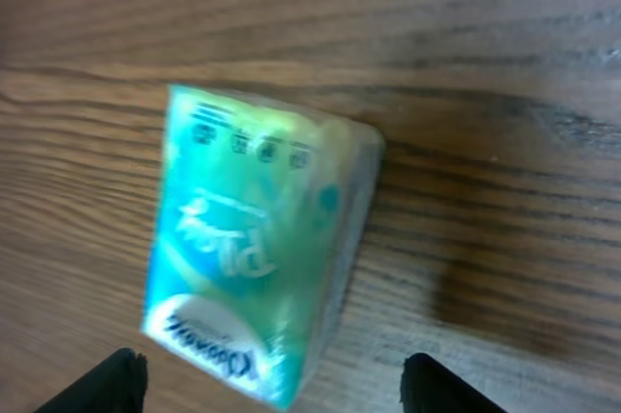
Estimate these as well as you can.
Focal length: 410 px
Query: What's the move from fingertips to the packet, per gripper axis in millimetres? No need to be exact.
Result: It needs 2 mm left, 47 mm up and 11 mm forward.
